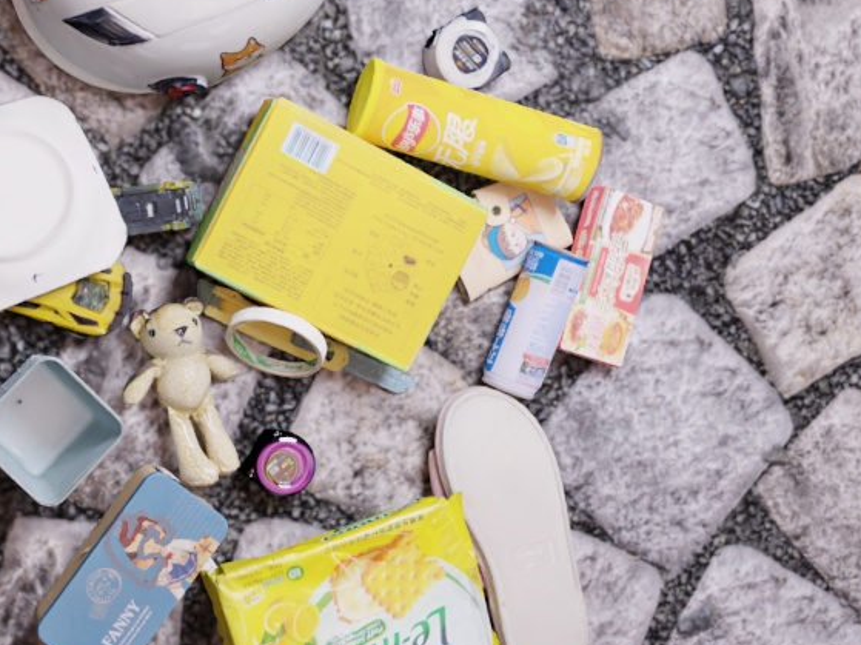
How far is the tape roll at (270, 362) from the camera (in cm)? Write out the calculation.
Opposite edges: (225, 327), (327, 357)
True span ≈ 8.9 cm
Span in pixels = √((327 - 225)² + (357 - 327)²) = 106 px
Focal length ≈ 1410 px
Depth = focal length × true span / span in pixels = 1410 × 8.9 / 106 = 118.4 cm
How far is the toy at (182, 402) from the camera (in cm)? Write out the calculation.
Opposite edges: (194, 297), (191, 487)
True span ≈ 15.8 cm
Span in pixels = √((194 - 191)² + (487 - 297)²) = 190 px
Depth = focal length × true span / span in pixels = 1410 × 15.8 / 190 = 117.3 cm
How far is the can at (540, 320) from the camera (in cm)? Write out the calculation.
Opposite edges: (562, 250), (505, 393)
True span ≈ 13.6 cm
Span in pixels = √((562 - 505)² + (393 - 250)²) = 154 px
Depth = focal length × true span / span in pixels = 1410 × 13.6 / 154 = 124.5 cm
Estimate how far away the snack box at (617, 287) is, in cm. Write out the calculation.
Opposite edges: (626, 192), (581, 356)
True span ≈ 15.5 cm
Span in pixels = √((626 - 581)² + (356 - 192)²) = 170 px
Depth = focal length × true span / span in pixels = 1410 × 15.5 / 170 = 128.6 cm
